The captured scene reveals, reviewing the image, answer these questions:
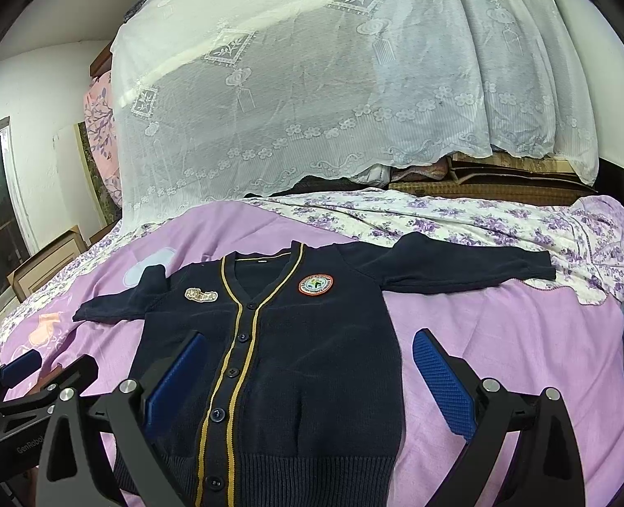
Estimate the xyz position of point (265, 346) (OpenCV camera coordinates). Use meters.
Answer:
(-0.052, 0.105, 0.273)

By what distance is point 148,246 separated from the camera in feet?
2.203

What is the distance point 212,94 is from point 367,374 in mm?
917

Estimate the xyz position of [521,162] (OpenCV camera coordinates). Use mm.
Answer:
(578, -258, 492)

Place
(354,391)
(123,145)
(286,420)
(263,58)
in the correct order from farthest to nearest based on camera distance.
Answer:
(123,145) → (263,58) → (354,391) → (286,420)

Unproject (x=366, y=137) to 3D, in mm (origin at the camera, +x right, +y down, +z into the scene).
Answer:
(152, -326, 652)

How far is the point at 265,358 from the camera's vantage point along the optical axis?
256 mm

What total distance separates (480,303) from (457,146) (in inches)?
18.30

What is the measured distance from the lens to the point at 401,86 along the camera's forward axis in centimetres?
53.5

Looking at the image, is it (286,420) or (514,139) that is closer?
(286,420)

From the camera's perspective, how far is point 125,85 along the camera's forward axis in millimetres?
731

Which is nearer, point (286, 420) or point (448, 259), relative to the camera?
point (286, 420)

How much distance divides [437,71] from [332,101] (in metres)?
0.312

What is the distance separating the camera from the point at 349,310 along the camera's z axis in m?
0.300

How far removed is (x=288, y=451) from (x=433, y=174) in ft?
2.317

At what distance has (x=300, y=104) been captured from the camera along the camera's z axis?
2.209 feet

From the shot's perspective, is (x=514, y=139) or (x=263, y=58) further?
(x=263, y=58)

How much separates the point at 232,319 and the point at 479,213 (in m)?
0.487

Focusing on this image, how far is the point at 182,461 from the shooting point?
0.147 m

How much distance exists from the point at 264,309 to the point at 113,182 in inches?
63.37

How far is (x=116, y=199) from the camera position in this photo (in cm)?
128.0

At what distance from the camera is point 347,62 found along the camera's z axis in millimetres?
561

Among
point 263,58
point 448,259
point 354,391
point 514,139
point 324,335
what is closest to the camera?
point 354,391
